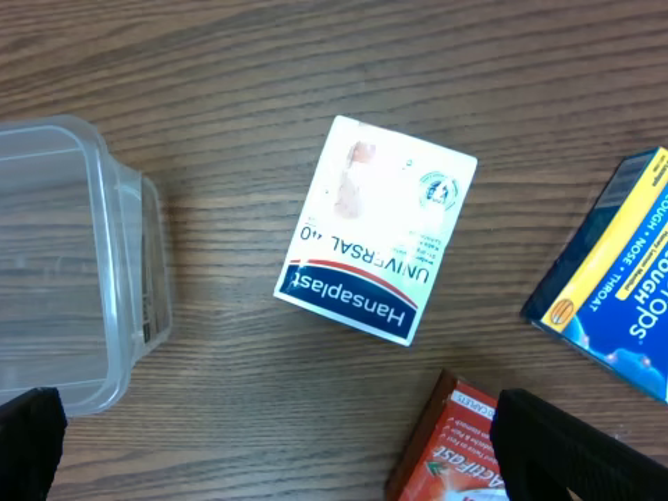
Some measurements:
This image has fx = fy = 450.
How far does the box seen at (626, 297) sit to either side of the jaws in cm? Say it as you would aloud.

right: nineteen centimetres

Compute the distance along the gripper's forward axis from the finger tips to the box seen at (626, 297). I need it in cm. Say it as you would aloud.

thirteen centimetres

